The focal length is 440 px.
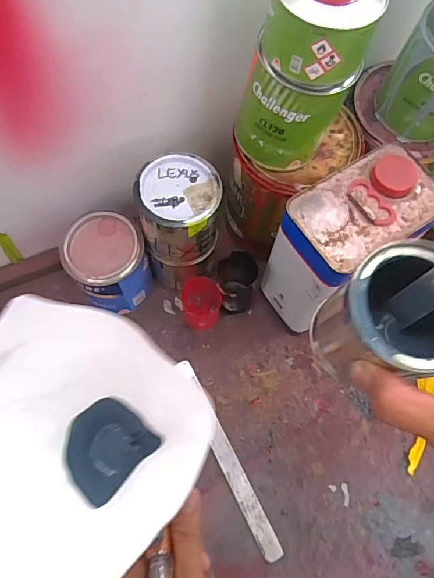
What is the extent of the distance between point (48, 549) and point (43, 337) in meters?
0.096

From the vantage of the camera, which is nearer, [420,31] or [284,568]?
[420,31]

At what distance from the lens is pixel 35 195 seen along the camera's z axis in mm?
575

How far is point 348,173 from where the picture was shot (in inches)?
19.77

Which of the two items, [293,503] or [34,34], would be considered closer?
[34,34]

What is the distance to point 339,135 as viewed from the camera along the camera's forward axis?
574 mm

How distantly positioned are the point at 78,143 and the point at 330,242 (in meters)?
0.316

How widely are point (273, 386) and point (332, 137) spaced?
0.357m

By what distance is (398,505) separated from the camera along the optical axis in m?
0.607

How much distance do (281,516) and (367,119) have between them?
1.799 ft

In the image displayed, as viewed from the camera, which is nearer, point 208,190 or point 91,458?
point 91,458

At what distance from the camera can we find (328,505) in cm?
60.2

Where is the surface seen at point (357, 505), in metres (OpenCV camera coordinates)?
(0.191, 0.295, 0.606)

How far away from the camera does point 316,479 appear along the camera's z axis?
0.614 meters

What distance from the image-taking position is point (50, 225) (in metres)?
0.638

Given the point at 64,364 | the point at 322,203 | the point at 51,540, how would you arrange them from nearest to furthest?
the point at 51,540
the point at 64,364
the point at 322,203

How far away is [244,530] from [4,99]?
22.87 inches

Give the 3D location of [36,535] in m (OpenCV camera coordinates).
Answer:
(-0.082, 0.113, 0.204)

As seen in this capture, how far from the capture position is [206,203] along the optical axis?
1.694 ft

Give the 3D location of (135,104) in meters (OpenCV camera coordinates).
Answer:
(-0.094, -0.213, 0.514)

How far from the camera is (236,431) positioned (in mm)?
633

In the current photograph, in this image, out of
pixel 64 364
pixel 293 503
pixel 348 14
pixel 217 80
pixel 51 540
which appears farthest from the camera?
pixel 293 503

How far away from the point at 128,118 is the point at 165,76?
0.064 m
